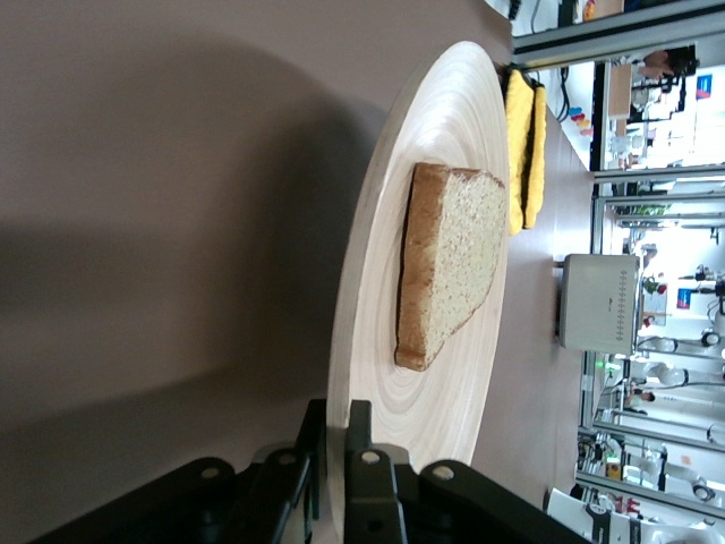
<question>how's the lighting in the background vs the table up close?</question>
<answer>The background is bright and washed out in places, while the near table is dimmer with a big soft shadow.</answer>
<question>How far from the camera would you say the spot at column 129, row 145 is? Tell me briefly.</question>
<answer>About 178 mm from the camera.</answer>
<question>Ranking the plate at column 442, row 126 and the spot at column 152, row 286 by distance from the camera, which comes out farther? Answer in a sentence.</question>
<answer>It would be the plate at column 442, row 126.</answer>
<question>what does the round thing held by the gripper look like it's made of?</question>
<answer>It looks like pale wood, or something with a wood-grain finish.</answer>
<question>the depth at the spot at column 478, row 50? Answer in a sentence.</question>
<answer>That's 230 mm.</answer>
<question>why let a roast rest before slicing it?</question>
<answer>Resting lets the juices settle so less runs out when you cut it.</answer>
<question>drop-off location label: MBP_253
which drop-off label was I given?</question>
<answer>The drop-off label is MBP_253.</answer>
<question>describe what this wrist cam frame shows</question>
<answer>A black gripper is at the edge of a pale round plate holding a slice of bread, with a yellow and black cloth or glove-like item, a toaster-like box and a bright lab with robot arms behind, all turned sideways.</answer>
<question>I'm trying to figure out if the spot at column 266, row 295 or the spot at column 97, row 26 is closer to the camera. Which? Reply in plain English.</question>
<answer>The spot at column 97, row 26, by the look of it.</answer>
